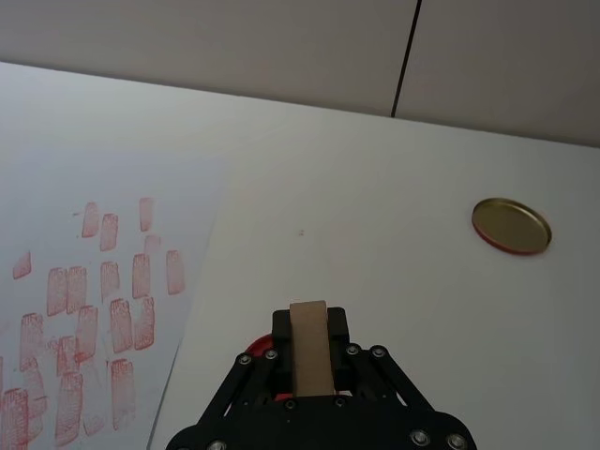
The stamp at <308, 346> lies at a distance from the spot at <266, 239> of about 7 inches.
Depth comparison of the stamp at <308, 346> and the spot at <382, 169>: the farther is the spot at <382, 169>.
Along the camera's viewing axis, the gold lid at <512, 226> is 14 inches out.
Taking depth into account, the spot at <534, 264> and the spot at <447, 70> are 10 inches apart.
Of the spot at <126, 382> and the spot at <207, 222>, the one with the larger depth is the spot at <207, 222>.
Of the spot at <447, 70> and the spot at <529, 229>, the one sitting further away is the spot at <447, 70>.
The spot at <534, 264> is at a depth of 13 inches.
A string stretched from the spot at <529, 229> to the spot at <126, 382> would measure 14 inches.
